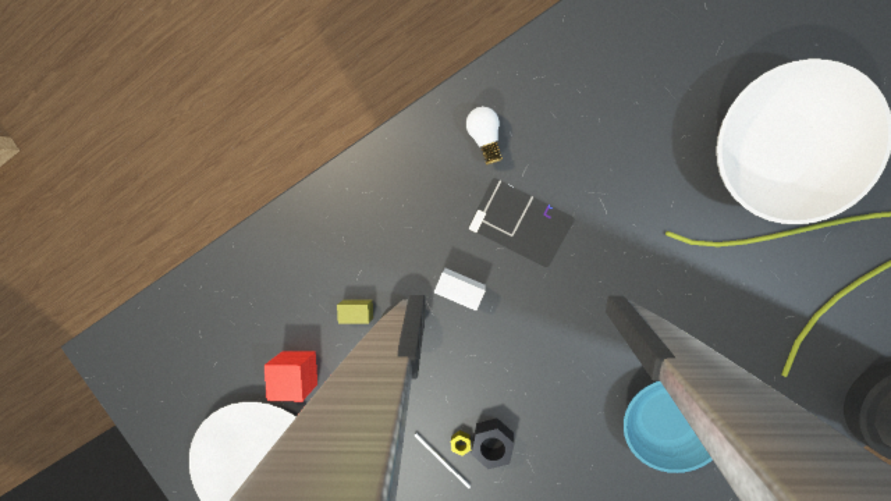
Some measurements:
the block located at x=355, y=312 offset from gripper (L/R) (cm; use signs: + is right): -11.5
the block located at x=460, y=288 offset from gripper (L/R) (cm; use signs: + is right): -1.4
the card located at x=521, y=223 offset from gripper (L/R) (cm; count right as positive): +4.4
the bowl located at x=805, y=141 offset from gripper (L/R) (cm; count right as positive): +28.2
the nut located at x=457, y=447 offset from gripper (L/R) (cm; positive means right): -1.5
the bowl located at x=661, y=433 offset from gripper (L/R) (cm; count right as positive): +18.4
